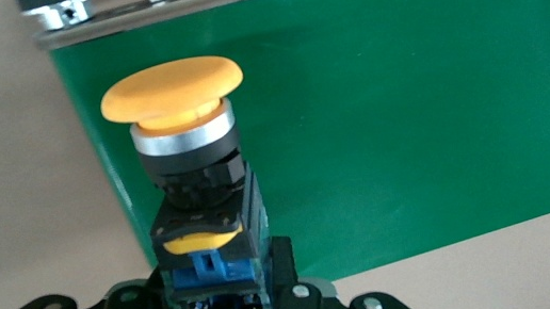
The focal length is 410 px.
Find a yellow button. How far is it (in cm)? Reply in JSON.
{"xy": [170, 95], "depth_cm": 10.1}
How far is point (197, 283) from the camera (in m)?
0.109
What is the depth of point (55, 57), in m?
0.150
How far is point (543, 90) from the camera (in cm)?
18.3
